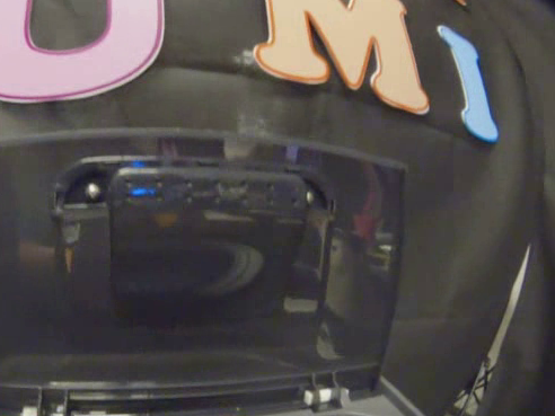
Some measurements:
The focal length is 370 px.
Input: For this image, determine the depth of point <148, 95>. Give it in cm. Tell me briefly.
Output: Measured from the camera, point <148, 95> is 40.2cm away.
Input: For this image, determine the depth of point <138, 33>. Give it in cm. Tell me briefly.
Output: Measured from the camera, point <138, 33> is 38.3cm away.
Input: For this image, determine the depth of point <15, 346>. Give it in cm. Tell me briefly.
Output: Measured from the camera, point <15, 346> is 19.5cm away.
